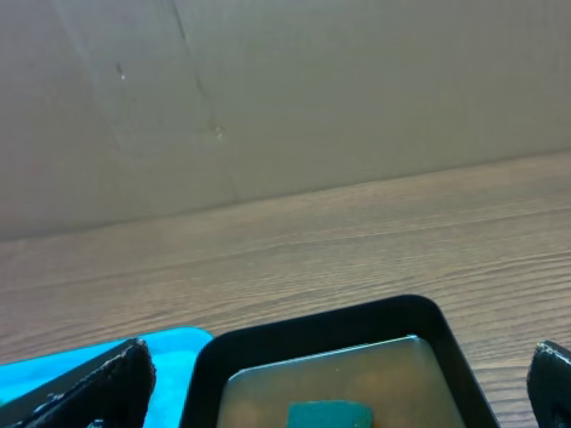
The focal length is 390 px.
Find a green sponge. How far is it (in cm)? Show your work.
Position in the image: (335, 417)
Endpoints: (289, 418), (372, 418)
Size in the image = 372 - 289 = 83 px
Physical size ~ 5.2 cm
Distance from the camera = focal length * physical size / size in the image = 390 * 5.2 / 83 = 24.4 cm
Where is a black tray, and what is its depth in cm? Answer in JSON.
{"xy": [383, 320], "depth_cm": 31.9}
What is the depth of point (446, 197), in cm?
54.4
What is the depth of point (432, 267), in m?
0.410
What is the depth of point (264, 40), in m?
0.529
